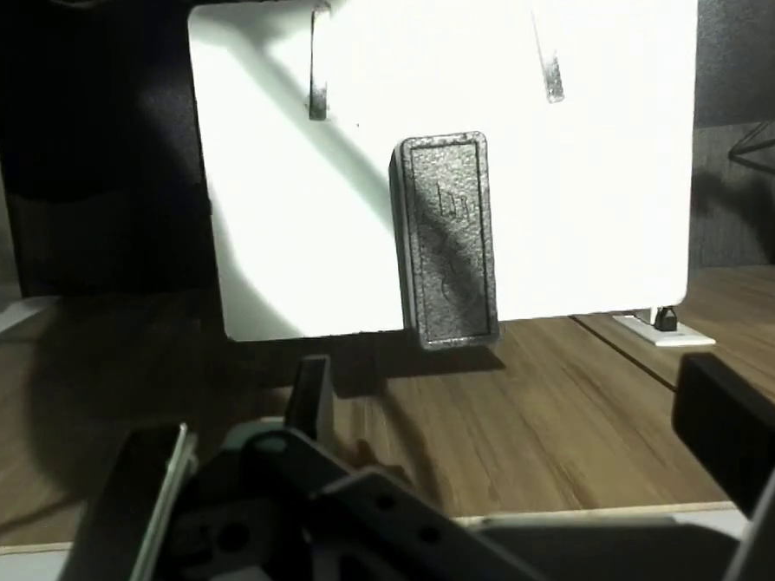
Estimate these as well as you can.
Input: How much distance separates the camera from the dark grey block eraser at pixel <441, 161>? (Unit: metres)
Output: 0.369 metres
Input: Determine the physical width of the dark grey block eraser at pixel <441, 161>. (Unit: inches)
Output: 2.1 inches
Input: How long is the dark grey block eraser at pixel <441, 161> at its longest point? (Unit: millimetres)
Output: 124 millimetres
